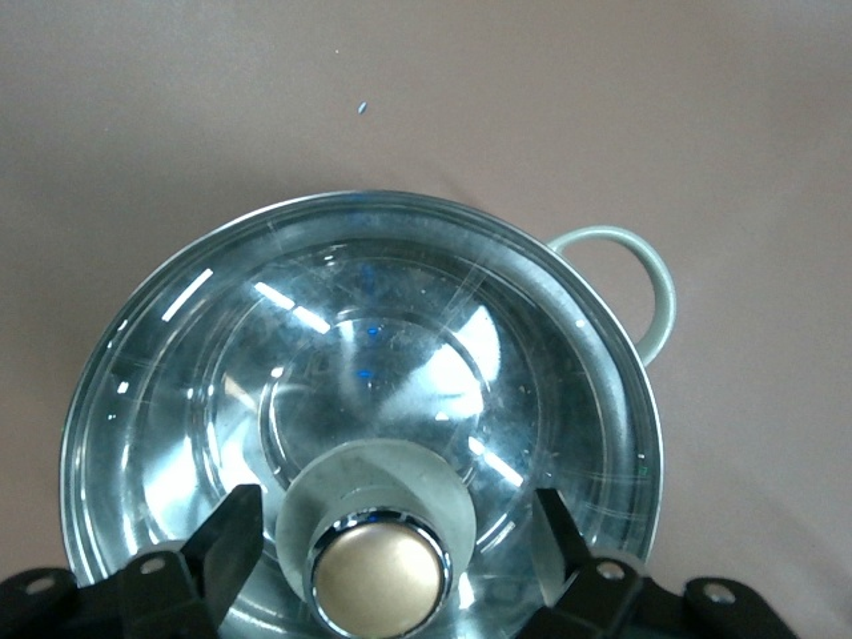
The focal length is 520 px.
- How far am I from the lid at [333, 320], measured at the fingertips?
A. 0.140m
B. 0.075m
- A
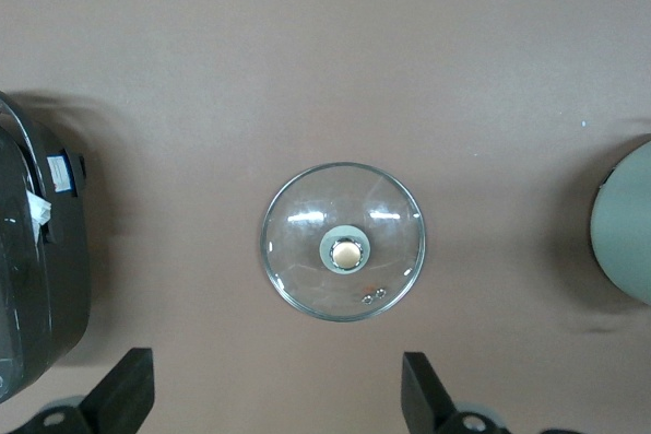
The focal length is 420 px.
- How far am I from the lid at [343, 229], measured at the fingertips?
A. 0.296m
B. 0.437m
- B
